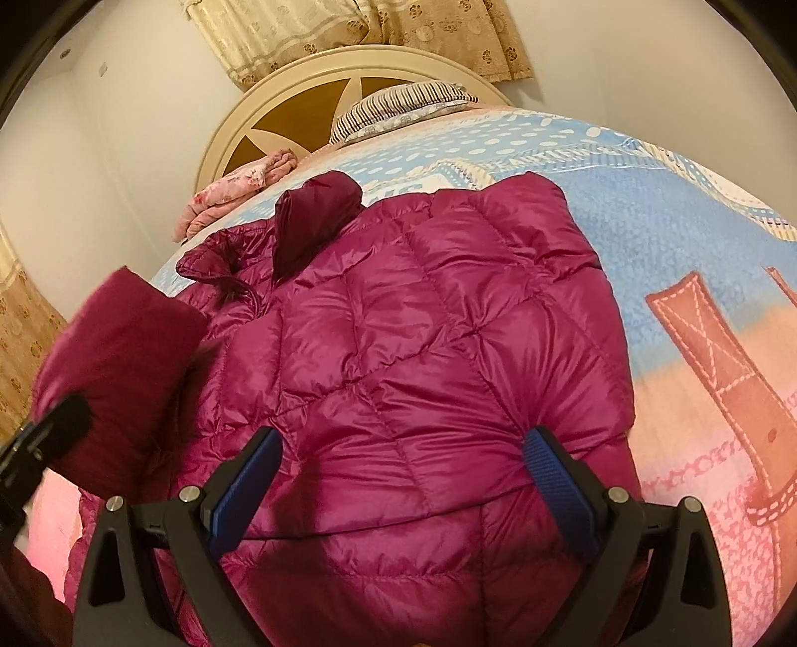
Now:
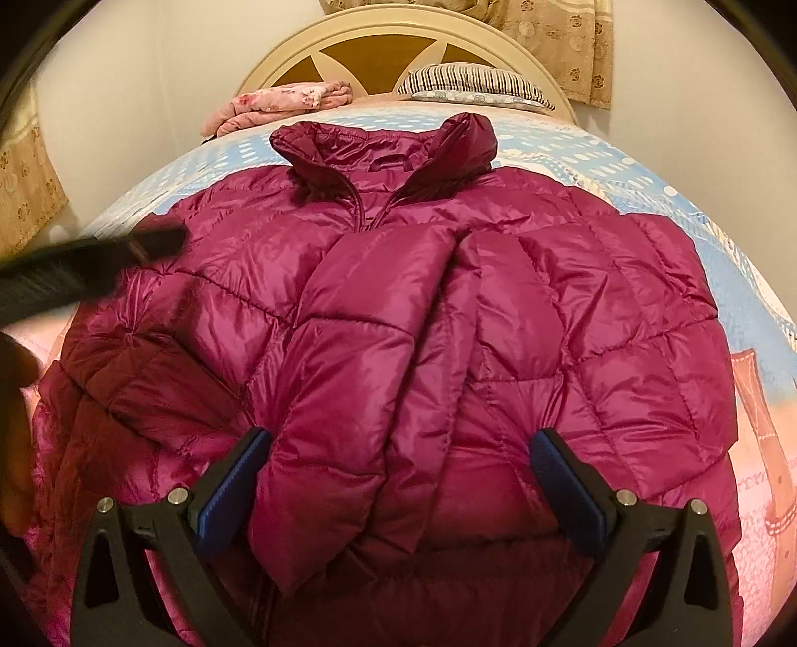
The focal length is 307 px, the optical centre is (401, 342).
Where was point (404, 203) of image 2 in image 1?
[282, 283]
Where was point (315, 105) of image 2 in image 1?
[261, 183]
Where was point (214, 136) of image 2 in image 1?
[186, 239]
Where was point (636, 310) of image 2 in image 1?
[440, 312]
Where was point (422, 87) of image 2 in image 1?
[351, 130]
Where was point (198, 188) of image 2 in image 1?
hidden
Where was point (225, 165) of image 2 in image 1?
hidden
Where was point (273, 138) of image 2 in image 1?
[180, 268]
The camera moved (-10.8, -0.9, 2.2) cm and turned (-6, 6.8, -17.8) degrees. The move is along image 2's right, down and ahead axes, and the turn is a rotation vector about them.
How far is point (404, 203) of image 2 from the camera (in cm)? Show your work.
In image 1: (282, 283)
Lens distortion: too large to triangulate
Depth ≈ 19.9 cm
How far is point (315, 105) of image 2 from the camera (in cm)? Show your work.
In image 1: (261, 183)
Lens distortion: too large to triangulate
Depth ≈ 80.1 cm
